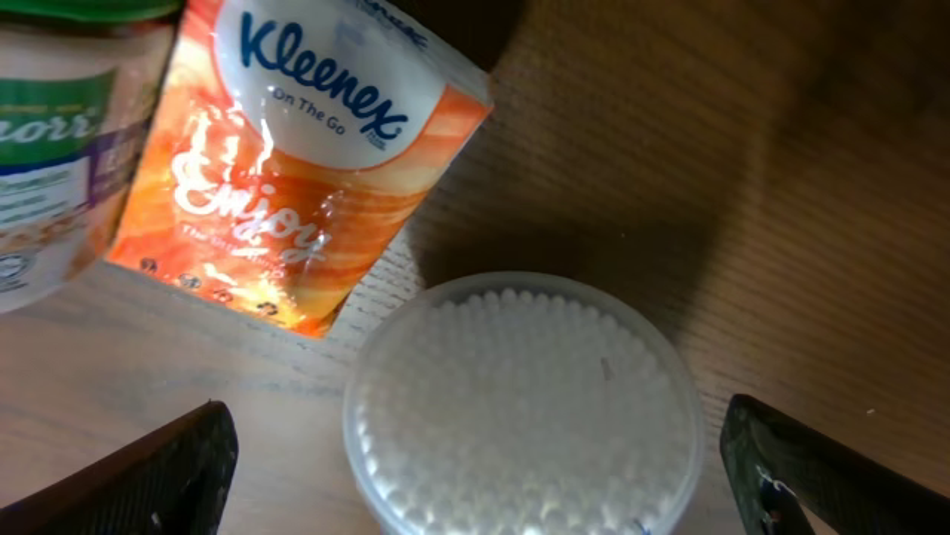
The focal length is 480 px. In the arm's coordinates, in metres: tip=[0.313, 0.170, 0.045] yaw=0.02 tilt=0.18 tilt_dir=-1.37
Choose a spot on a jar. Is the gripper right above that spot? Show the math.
Jar: at (83, 49)
Spot straight below the gripper: (466, 321)
Offset right in the image ≈ -0.050 m
Offset up in the image ≈ 0.071 m
Image right, in the arm's axes = (cos(yaw), sin(yaw)) = (cos(0.02), sin(0.02)) = (1.000, 0.020)
Image up, in the arm's axes = (-sin(yaw), cos(yaw)) = (-0.020, 1.000)
Move = offset right × image right + offset up × image up = -0.050 × (1.000, 0.020) + 0.071 × (-0.020, 1.000) = (-0.051, 0.070) m
Goal = tip + move = (0.313, 0.170) + (-0.051, 0.070) = (0.262, 0.240) m
Length of the move = √((-0.051)² + 0.070²) = 0.087 m
Lined up (within 0.02 m)? 0.087 ≥ 0.02, so no
